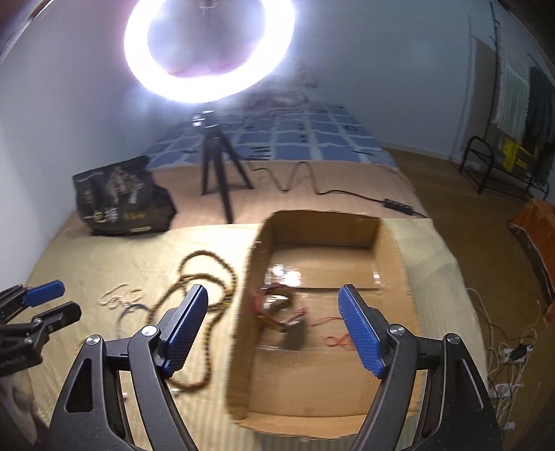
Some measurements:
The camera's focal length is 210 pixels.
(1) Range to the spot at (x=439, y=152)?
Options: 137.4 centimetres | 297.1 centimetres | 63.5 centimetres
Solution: 137.4 centimetres
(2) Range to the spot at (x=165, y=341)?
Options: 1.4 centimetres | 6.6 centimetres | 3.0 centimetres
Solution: 6.6 centimetres
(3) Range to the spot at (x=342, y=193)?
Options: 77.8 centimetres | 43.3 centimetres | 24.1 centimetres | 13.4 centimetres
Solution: 43.3 centimetres
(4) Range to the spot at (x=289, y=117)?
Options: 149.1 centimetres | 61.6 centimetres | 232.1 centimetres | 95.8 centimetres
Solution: 95.8 centimetres
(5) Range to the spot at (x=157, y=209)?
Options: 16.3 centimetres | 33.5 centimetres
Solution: 33.5 centimetres
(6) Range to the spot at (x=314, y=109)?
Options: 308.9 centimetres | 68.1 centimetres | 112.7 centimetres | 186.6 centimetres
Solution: 112.7 centimetres
